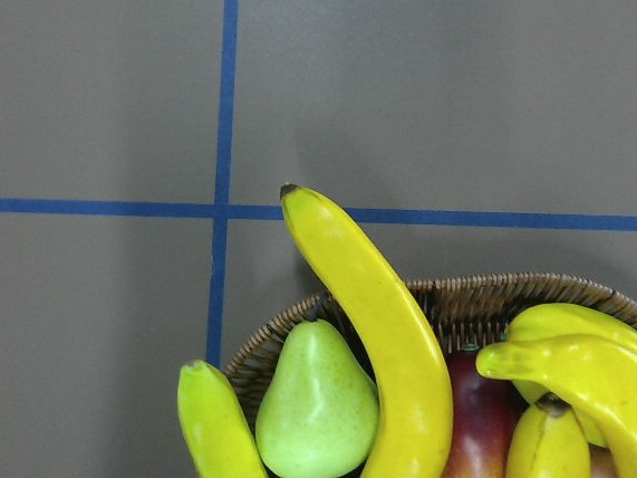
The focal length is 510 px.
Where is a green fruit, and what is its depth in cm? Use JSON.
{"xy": [318, 411], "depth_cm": 28.3}
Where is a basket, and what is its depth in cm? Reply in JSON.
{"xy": [467, 309], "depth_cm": 33.0}
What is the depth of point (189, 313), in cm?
36.0
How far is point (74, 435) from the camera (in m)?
0.360
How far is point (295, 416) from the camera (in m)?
0.284
